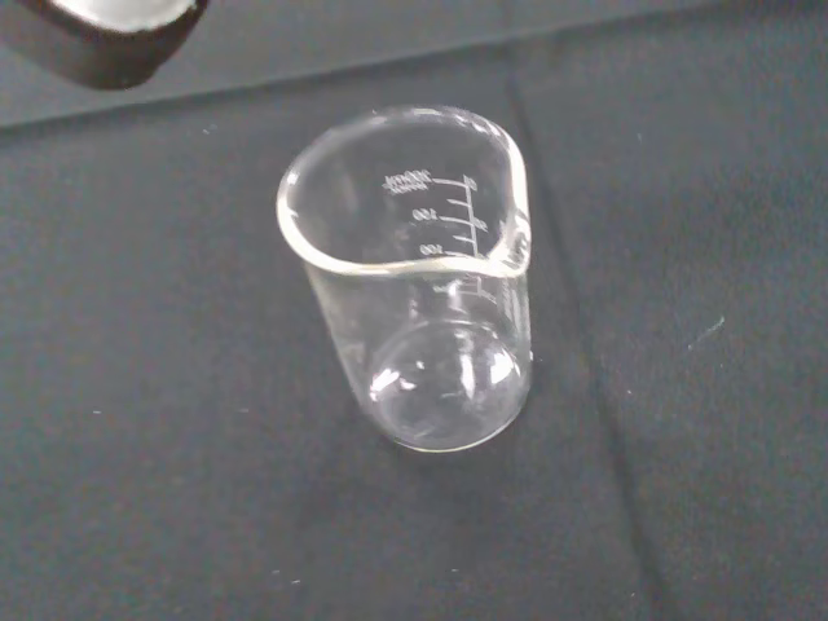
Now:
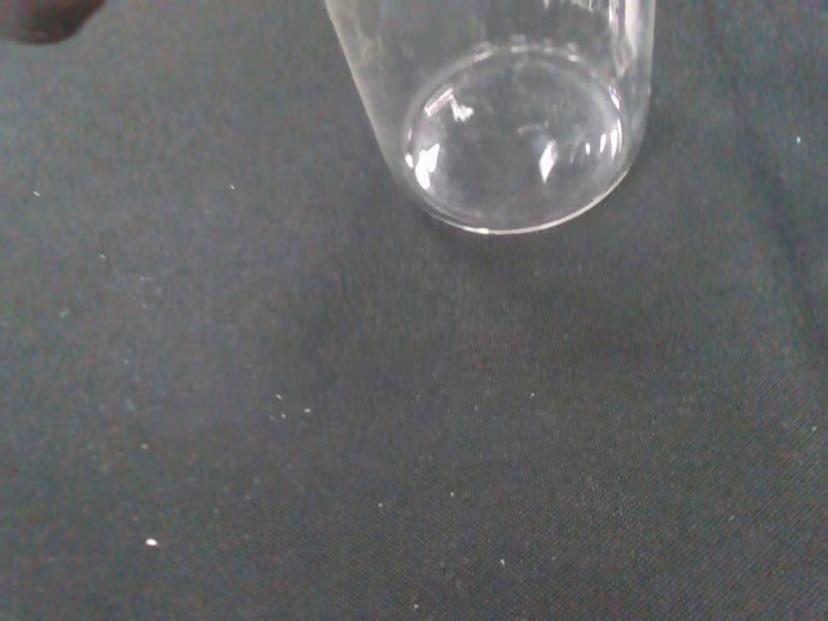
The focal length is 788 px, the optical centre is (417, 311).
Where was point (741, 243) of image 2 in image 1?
[592, 464]
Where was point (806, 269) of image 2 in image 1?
[632, 484]
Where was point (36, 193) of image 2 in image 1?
[99, 412]
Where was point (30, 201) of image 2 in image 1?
[94, 417]
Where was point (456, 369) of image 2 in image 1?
[402, 550]
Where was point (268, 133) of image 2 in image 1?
[272, 371]
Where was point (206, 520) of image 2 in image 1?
out of view
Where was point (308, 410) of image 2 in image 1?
[297, 581]
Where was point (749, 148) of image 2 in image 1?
[599, 396]
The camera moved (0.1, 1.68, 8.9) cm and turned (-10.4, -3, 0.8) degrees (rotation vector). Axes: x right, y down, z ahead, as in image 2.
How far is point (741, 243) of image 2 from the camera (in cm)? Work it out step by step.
Same point in image 1: (592, 464)
Lens distortion: small
With the camera's turn undone = (592, 464) rotated by (10.4, 3, -0.8) degrees = (633, 317)
Parallax in x = 633 − 741 = -108 px
Pixels from centre = 633 − 417 = 216 px
Depth = (focal length × move right − pixels from centre × move ahead) ÷ parallax = (788 × 0.1 − 216 × 8.9) ÷ (-108) = (78.8 − 1922.4) ÷ (-108) = -1843.6 ÷ (-108) = 17.1 cm
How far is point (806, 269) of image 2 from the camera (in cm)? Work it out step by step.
Same point in image 1: (632, 484)
Lens distortion: small
With the camera's turn undone = (632, 484) rotated by (10.4, 3, -0.8) degrees = (673, 337)
Parallax in x = 673 − 806 = -133 px
Pixels from centre = 673 − 417 = 256 px
Depth = (focal length × move right − pixels from centre × move ahead) ÷ parallax = (788 × 0.1 − 256 × 8.9) ÷ (-133) = (78.8 − 2278.4) ÷ (-133) = -2199.6 ÷ (-133) = 16.5 cm
